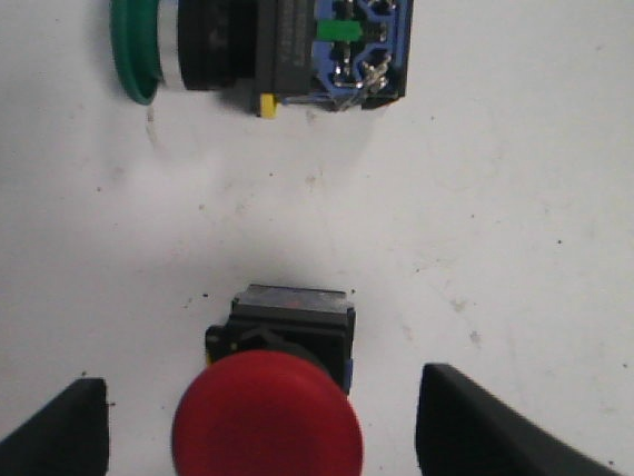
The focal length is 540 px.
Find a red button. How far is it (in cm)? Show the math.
Location: (267, 438)
Opposite edges: (172, 442), (362, 442)
Size in the image = 362 - 172 = 190 px
Physical size ≈ 3.8 cm
Depth = focal length × physical size / size in the image = 540 × 3.8 / 190 = 10.8 cm
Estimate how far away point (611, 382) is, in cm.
17.2
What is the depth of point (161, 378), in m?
0.19
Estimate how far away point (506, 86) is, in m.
0.16
